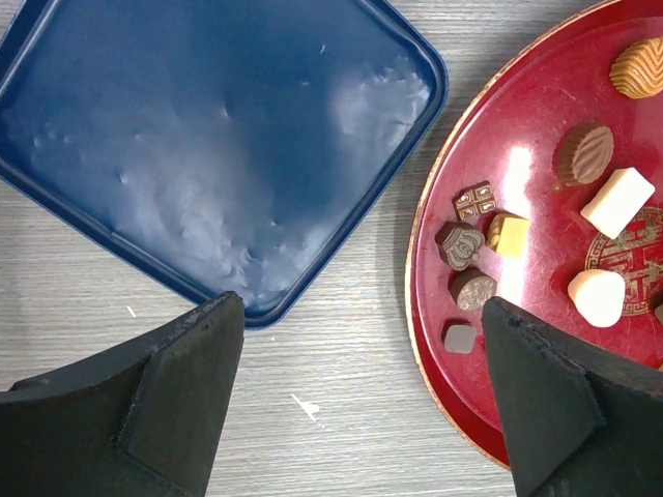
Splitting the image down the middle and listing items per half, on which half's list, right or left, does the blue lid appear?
left
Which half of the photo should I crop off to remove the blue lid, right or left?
left
